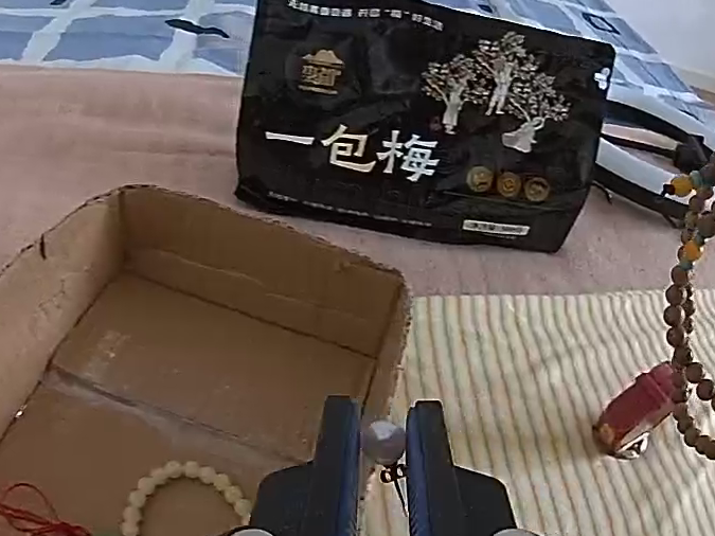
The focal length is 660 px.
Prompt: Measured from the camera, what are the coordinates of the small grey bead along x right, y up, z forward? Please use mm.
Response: (2, -36, 125)

